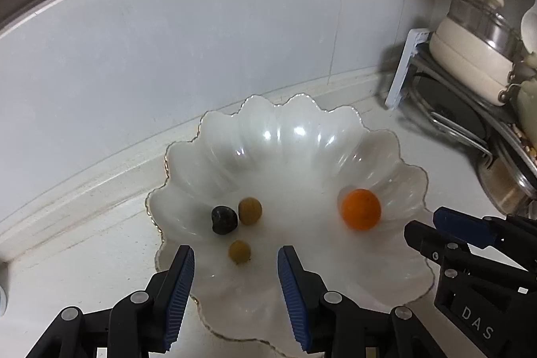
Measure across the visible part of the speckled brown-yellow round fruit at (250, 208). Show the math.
Real size ≈ 3.0 cm
Opposite edges: (250, 197), (250, 225)
Apparent size = 225 - 197 = 28 px
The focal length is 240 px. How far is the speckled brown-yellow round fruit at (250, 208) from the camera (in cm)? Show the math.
Depth = focal length × real size / apparent size = 240 × 3.0 / 28 = 25.7 cm
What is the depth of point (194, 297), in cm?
17.0
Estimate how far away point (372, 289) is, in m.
0.194
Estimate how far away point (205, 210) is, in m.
0.259
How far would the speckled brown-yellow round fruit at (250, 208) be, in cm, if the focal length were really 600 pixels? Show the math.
Depth = focal length × real size / apparent size = 600 × 3.0 / 28 = 64.3 cm
